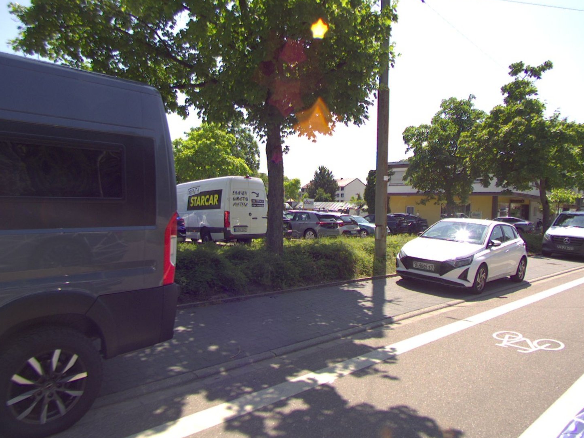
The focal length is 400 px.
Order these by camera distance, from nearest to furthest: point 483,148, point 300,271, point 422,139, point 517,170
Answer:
point 300,271
point 517,170
point 483,148
point 422,139

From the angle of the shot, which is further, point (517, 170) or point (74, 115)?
point (517, 170)

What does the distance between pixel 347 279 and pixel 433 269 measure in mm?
1729

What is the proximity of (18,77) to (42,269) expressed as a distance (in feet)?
3.92

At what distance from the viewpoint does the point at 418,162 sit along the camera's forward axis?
2758 centimetres

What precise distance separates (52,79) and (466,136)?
2149cm

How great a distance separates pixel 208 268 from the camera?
6.75 metres

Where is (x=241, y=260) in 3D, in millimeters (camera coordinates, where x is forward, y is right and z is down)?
(8313, -1060, 828)

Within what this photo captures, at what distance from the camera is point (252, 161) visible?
49163mm

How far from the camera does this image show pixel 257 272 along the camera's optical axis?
7636 millimetres

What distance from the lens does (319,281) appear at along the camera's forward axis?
26.6ft

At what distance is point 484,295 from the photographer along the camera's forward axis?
8.37 m

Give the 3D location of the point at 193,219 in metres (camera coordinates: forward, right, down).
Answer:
(15.85, -3.97, 0.03)

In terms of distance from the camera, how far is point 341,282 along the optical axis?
837cm

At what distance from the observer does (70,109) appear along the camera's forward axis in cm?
267

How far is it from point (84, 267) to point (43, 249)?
0.29 m

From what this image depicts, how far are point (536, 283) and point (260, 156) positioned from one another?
134ft

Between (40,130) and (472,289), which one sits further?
(472,289)

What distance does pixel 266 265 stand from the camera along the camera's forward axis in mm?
7673

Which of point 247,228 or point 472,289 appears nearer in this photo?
point 472,289

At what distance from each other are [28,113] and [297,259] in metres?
6.63

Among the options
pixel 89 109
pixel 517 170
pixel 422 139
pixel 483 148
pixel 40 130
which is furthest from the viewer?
pixel 422 139

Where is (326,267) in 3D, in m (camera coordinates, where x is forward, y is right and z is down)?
(8.74, 0.72, 1.01)
